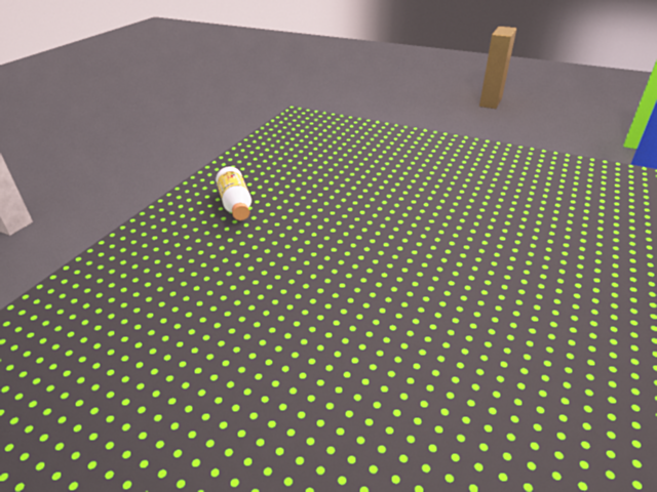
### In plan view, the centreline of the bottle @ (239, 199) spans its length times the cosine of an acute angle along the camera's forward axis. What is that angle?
Approx. 18 degrees.

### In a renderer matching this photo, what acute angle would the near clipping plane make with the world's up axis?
Approx. 37 degrees.

